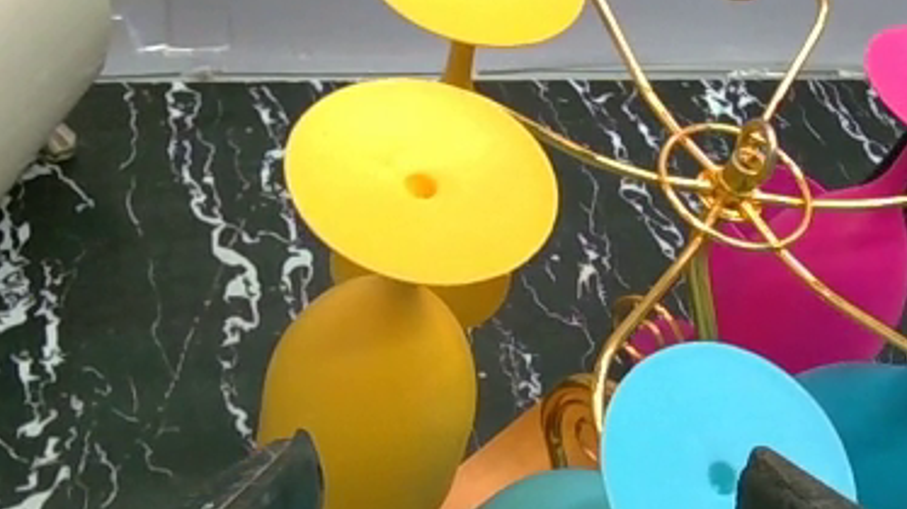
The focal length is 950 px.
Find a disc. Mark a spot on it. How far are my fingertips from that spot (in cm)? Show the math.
Where the fingertips would meet: pixel (523, 461), depth ≈ 14.9 cm
Disc: pixel (415, 175), depth ≈ 26.2 cm
Ahead = object depth - fingertip depth = 26.2 - 14.9 = 11.3 cm
Right of the fingertips ≈ -3.1 cm
Down from the fingertips ≈ -6.4 cm
Straight-line distance = √(ahead² + right² + down²) = √(11.3² + (-3.1)² + (-6.4)²) = 13.4 cm
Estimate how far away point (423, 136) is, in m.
0.268
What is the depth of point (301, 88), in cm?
74.7
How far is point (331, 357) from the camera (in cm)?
31.3
